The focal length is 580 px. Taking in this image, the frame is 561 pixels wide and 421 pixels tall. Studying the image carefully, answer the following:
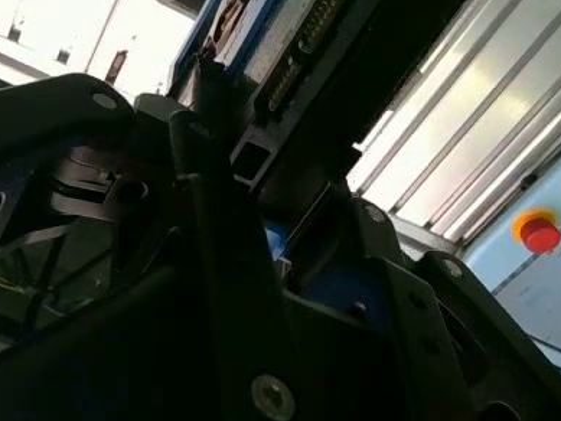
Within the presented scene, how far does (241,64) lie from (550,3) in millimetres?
374

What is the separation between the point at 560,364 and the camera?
0.642 meters

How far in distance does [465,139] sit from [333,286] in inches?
16.41

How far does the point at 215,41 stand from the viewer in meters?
0.178

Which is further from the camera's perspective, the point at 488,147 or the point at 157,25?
the point at 488,147

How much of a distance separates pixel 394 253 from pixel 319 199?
0.020m

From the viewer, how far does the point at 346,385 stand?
0.273 feet

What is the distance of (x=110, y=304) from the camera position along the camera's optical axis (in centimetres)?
7.5

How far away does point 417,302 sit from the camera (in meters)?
0.100

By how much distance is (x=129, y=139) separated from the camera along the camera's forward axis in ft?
0.356

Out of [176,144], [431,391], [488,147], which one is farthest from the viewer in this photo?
[488,147]

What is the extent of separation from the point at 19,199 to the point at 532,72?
459 mm

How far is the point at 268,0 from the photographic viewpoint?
0.142m

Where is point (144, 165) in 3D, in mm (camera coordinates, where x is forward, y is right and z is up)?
(109, -26, 9)

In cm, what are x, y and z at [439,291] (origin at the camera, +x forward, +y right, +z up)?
(12.0, 3.1, -1.6)

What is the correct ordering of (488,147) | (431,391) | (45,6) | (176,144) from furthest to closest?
(488,147) → (45,6) → (176,144) → (431,391)

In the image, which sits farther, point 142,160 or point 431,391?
point 142,160

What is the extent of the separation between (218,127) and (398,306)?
57 millimetres

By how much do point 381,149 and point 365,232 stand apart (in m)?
0.391

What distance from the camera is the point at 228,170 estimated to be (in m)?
0.107

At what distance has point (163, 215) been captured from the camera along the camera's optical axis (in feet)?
0.324

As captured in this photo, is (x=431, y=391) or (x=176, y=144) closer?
(x=431, y=391)

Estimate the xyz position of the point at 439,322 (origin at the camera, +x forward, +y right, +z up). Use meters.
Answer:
(0.097, 0.025, -0.018)
